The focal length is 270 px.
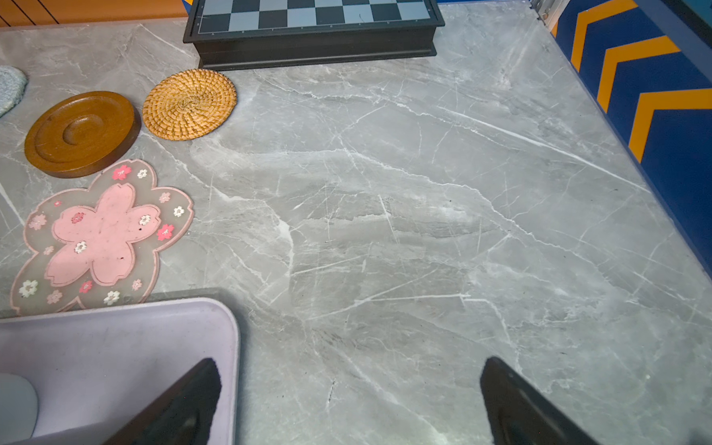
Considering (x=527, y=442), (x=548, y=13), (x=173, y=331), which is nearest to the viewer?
(x=527, y=442)

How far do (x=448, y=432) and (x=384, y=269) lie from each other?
118mm

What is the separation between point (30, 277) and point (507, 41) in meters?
0.596

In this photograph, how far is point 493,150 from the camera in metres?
0.299

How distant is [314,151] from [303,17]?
174mm

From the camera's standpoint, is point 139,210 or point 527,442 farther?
point 139,210

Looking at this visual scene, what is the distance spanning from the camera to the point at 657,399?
0.682ft

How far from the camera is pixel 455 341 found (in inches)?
8.66

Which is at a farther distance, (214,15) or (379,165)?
(214,15)

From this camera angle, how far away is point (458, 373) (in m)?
0.211

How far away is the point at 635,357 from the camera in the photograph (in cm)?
21.9

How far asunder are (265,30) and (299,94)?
0.080 meters

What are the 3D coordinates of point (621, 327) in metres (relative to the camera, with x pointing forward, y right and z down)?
(0.228, 0.219, 0.081)

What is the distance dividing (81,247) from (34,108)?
8.42 inches

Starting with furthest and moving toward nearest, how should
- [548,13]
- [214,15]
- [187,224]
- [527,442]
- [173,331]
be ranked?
[548,13]
[214,15]
[187,224]
[173,331]
[527,442]

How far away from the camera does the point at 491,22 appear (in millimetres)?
397

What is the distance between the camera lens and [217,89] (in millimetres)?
321

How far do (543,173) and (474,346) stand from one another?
189 mm

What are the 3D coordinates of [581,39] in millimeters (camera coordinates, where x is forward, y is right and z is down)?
(418, 347, -264)

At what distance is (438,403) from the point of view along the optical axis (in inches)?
7.97

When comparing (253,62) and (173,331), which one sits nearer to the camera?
(173,331)

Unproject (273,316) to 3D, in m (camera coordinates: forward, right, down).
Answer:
(0.224, -0.069, 0.073)

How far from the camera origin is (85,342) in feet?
0.685
